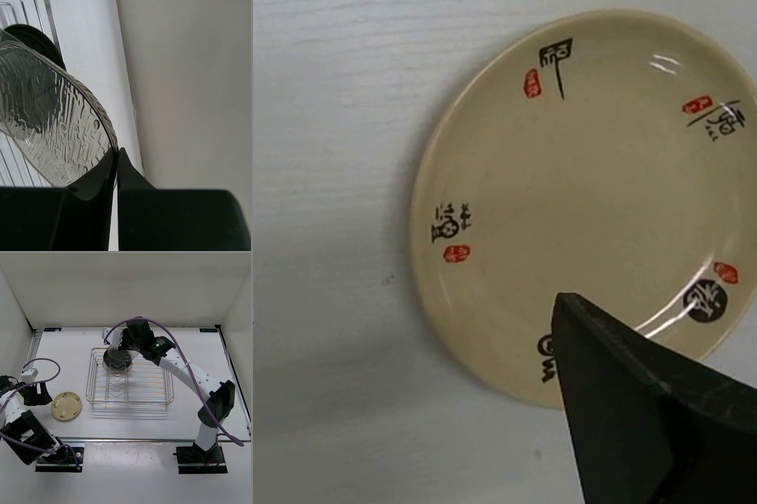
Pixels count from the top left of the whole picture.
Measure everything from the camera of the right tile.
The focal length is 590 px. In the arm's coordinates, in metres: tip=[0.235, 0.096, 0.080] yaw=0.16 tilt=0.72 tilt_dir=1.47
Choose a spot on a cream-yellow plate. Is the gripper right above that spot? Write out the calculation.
Cream-yellow plate: at (596, 206)
Where the gripper would land: (361, 246)
Gap right in the image: about 0.092 m
Gap up in the image: about 0.013 m
Image right, in the arm's axes = (cos(yaw), sin(yaw)) = (cos(0.16), sin(0.16)) = (0.987, 0.159)
Image up, in the arm's axes = (-sin(yaw), cos(yaw)) = (-0.159, 0.987)
Move = gap right * image right + gap up * image up = 0.092 * (0.987, 0.159) + 0.013 * (-0.159, 0.987) = (0.089, 0.027) m
Target = tip + move = (0.235, 0.096) + (0.089, 0.027) = (0.324, 0.123) m
Distance to move = sqrt(0.089^2 + 0.027^2) = 0.093 m
Lined up (within 0.02 m)? 0.093 >= 0.02, so no
